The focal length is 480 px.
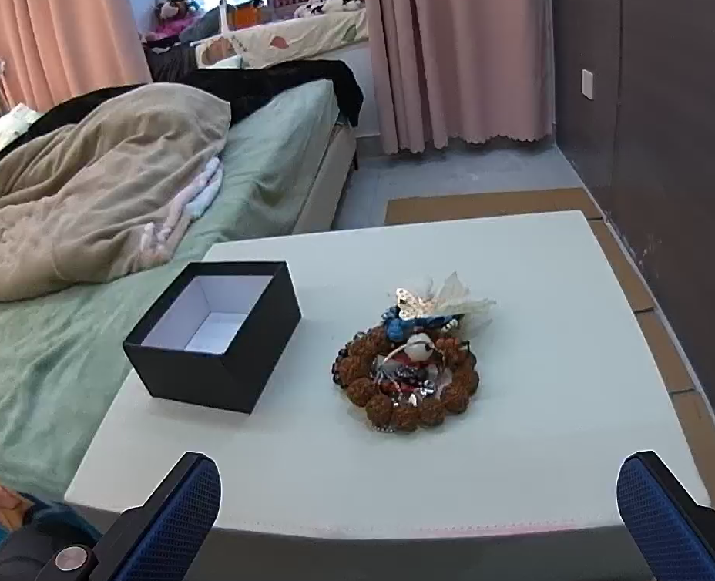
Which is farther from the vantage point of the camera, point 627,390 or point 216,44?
point 216,44

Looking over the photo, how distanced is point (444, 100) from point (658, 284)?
1122 millimetres

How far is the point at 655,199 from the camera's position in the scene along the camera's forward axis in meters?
0.926

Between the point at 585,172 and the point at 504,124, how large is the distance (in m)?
0.436

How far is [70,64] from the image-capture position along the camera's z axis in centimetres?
173.8

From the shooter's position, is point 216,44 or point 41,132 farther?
point 216,44

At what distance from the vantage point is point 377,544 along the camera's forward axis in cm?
23.8

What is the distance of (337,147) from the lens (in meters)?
1.472

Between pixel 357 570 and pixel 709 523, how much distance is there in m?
0.254

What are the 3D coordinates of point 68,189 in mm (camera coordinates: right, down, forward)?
(-516, -184, 716)

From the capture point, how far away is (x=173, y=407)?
1.171ft

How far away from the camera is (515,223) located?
48.3 cm

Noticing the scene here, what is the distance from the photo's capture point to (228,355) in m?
0.311

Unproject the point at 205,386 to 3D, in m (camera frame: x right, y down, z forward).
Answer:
(-0.114, 0.069, 0.335)

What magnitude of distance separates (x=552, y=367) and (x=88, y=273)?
555 millimetres

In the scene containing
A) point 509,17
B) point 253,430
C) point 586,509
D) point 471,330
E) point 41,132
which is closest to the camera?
point 586,509

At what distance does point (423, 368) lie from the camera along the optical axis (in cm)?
32.6

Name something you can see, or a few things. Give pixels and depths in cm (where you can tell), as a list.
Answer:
- open black box (213, 347)
- table (487, 485): 25.0 cm
